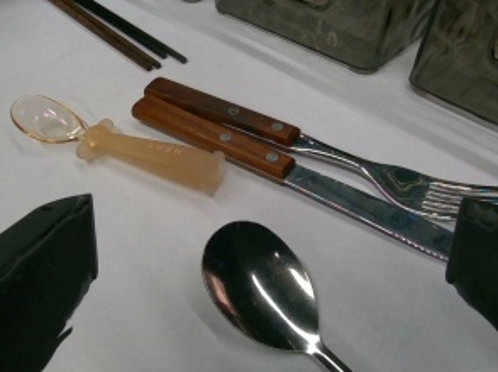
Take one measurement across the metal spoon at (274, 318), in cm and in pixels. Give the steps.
Real size ≈ 2.9 cm
Edges: (253, 338), (312, 285)
Size in pixels = sqrt((312 - 253)^2 + (338 - 285)^2) = 79 px
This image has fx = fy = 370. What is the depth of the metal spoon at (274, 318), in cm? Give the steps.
Depth = focal length * real size / size in pixels = 370 * 2.9 / 79 = 13.6 cm
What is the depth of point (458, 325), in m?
0.126
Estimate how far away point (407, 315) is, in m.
0.130
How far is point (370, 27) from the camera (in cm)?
20.7
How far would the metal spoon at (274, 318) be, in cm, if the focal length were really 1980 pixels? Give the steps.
Depth = focal length * real size / size in pixels = 1980 * 2.9 / 79 = 72.7 cm
